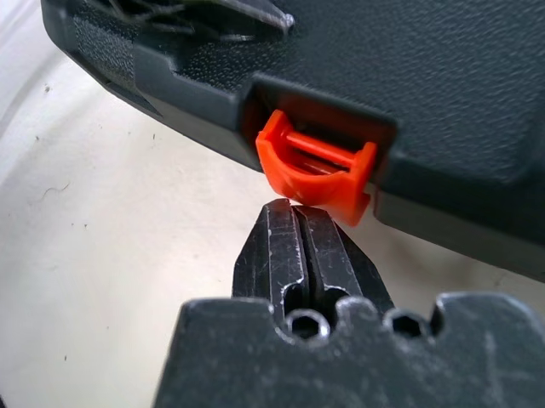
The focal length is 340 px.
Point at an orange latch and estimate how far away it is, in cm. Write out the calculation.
Location: (320, 174)
Opposite edges: (257, 147), (364, 184)
Size in the image = sqrt((364 - 257)^2 + (184 - 147)^2) = 113 px
Actual size: about 2.6 cm
Distance = focal length * actual size / size in the image = 340 * 2.6 / 113 = 7.8 cm
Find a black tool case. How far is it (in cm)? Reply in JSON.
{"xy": [438, 81], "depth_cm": 6.2}
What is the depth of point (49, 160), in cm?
17.5
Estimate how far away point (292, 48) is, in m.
0.07
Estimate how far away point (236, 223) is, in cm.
13.4
